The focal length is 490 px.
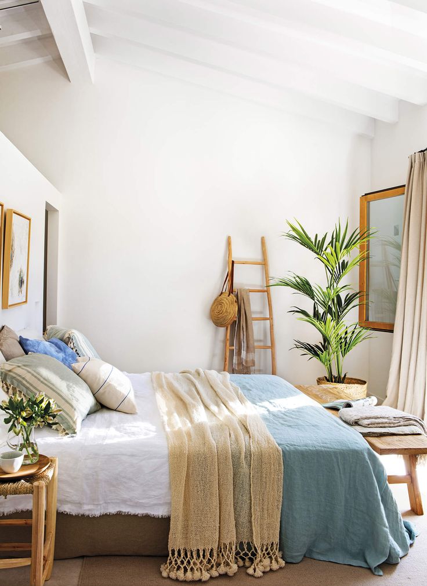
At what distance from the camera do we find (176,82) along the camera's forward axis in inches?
185

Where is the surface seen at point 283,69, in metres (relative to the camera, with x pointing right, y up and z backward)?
(0.62, 1.95, -4.31)

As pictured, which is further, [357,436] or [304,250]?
[304,250]

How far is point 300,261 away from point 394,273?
0.91m

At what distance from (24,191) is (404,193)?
3.25m

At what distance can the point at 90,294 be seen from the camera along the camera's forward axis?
459cm

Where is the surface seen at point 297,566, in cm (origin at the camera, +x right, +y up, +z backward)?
(35, -114, -205)

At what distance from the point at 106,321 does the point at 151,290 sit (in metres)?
0.51

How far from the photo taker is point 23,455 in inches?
68.5

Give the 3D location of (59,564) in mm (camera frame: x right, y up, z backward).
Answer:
(-619, -1092, -1983)

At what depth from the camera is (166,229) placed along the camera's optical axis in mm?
4719

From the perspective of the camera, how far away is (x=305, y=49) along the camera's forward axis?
151 inches

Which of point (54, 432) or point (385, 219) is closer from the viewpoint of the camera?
point (54, 432)

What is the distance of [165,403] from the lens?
107 inches

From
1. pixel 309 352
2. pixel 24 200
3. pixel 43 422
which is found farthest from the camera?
pixel 309 352

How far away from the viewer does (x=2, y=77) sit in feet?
14.6

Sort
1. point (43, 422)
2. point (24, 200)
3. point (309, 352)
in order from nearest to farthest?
point (43, 422) → point (24, 200) → point (309, 352)

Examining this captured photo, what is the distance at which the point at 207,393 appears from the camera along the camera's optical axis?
2900mm

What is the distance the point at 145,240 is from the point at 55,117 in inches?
54.3

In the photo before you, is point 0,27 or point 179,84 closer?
point 0,27

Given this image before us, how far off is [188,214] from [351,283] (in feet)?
5.92

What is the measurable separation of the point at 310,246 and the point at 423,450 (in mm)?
2316

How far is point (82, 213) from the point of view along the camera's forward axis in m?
4.59
